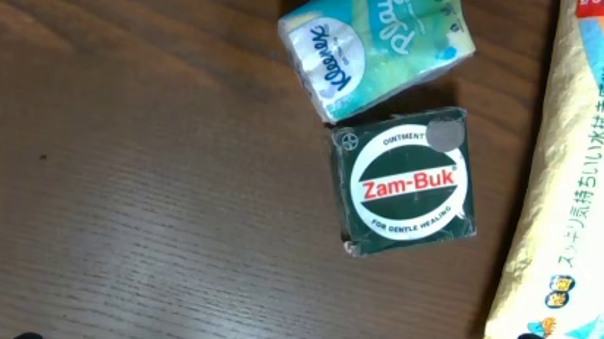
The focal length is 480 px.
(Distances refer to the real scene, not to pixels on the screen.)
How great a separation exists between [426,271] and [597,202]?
0.287 feet

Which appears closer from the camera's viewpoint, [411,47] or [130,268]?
[411,47]

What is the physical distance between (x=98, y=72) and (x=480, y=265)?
0.22m

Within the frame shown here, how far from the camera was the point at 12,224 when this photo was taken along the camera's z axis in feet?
0.78

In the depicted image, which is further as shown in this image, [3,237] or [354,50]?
[3,237]

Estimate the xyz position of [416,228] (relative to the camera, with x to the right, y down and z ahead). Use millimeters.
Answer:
(54, 29, 230)

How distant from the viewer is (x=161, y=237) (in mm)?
245

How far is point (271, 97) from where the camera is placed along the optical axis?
0.788ft

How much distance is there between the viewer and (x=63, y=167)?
235 mm

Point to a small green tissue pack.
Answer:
(379, 31)

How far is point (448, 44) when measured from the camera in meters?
0.21

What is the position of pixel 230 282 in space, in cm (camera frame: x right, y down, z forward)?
(-3.9, 6.1, 25.2)

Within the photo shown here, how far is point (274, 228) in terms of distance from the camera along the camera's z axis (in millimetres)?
250

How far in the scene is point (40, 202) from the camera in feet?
0.78

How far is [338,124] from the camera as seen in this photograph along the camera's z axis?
23.9cm

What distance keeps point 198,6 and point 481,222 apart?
7.25 inches

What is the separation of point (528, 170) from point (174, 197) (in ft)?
0.61

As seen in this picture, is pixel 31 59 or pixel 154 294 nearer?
pixel 31 59
